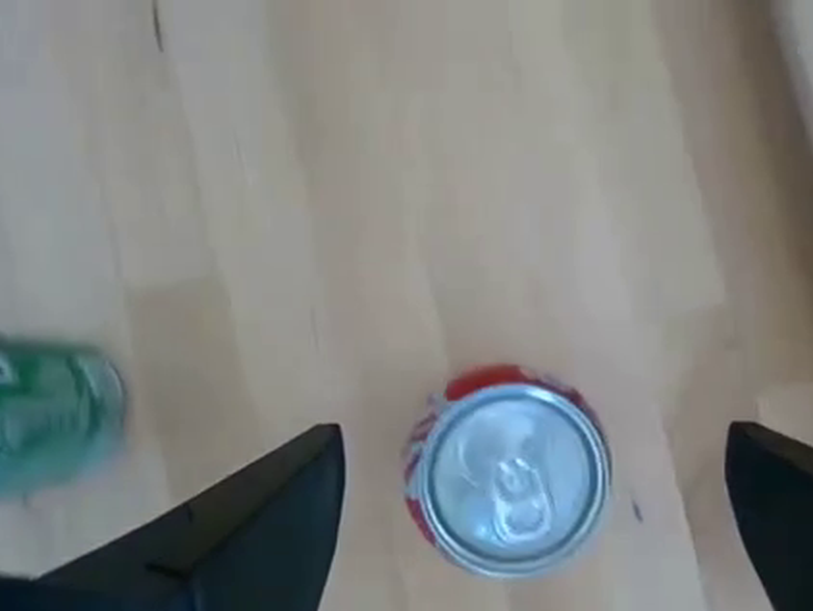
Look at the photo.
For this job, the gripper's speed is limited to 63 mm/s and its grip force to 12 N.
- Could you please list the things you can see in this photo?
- A red can, a green can and two black gripper fingers are in view over a wooden surface.
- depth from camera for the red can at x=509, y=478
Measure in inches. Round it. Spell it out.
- Seven inches
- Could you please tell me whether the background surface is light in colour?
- Yes, it is.
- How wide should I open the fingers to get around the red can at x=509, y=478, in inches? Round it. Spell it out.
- Two inches
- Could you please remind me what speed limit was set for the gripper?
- 63 mm/s
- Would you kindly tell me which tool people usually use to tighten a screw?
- A screwdriver
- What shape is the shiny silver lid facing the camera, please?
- Round
